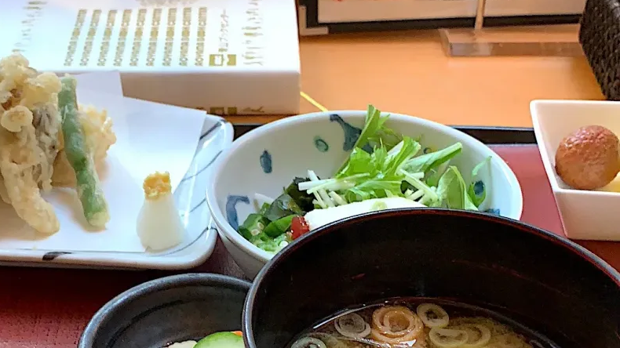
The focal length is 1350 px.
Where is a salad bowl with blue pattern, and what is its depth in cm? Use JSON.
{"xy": [346, 177], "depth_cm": 58.9}
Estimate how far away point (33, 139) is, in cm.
58.3
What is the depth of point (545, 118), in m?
0.607
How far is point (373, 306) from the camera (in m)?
0.484
